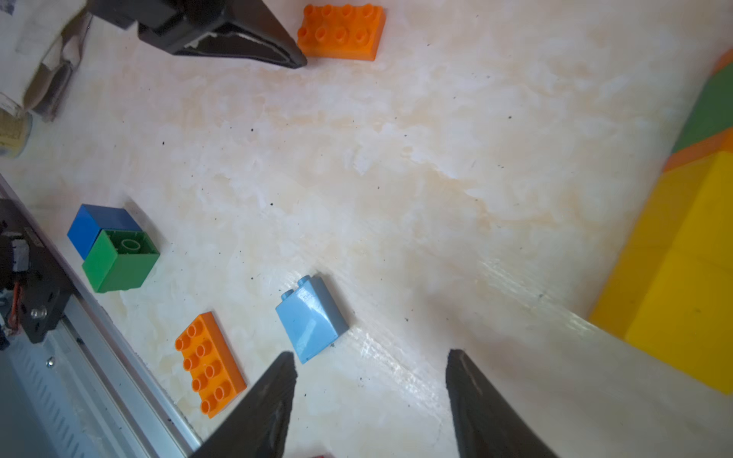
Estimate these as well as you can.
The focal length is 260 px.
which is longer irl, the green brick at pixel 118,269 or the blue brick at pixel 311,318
the green brick

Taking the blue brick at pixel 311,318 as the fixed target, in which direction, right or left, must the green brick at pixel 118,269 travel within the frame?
right

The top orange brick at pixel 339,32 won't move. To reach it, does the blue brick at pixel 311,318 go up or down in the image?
up

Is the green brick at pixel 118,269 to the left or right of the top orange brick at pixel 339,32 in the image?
left

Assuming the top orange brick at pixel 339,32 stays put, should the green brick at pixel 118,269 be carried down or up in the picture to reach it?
up

